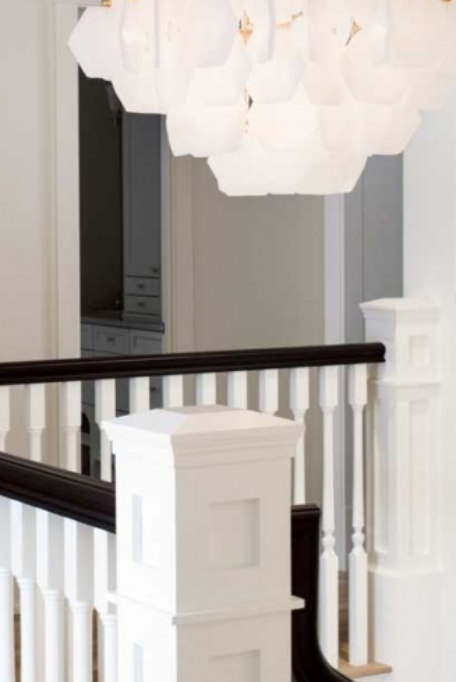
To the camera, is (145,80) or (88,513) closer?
(88,513)

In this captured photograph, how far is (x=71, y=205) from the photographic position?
603cm

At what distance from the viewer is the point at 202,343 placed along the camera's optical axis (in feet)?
24.0

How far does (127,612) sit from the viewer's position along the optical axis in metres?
2.10

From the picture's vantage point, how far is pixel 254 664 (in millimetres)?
2074

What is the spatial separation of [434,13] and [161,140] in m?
4.77

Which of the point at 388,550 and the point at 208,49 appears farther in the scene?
the point at 388,550

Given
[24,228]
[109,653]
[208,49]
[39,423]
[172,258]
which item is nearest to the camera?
[109,653]

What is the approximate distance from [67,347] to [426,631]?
5.61 ft

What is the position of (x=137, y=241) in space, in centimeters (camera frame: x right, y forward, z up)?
(-46, 804, 50)

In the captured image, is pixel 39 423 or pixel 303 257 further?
pixel 303 257

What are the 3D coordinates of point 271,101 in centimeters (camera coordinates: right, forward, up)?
(8, 308, 46)

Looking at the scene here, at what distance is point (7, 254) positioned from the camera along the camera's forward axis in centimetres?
592

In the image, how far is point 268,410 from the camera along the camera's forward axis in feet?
15.5

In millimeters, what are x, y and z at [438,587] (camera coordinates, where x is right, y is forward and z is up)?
(666, 5228, -780)

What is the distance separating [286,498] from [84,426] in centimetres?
680

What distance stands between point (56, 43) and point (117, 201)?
2.65 metres

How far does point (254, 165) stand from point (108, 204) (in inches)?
206

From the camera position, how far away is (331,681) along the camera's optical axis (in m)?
2.17

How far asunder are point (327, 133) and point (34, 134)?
288 centimetres

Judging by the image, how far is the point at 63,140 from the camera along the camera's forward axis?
6.00 meters

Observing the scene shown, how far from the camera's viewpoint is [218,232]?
7226mm

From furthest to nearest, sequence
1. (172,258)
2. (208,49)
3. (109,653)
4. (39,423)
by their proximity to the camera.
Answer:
(172,258), (39,423), (208,49), (109,653)
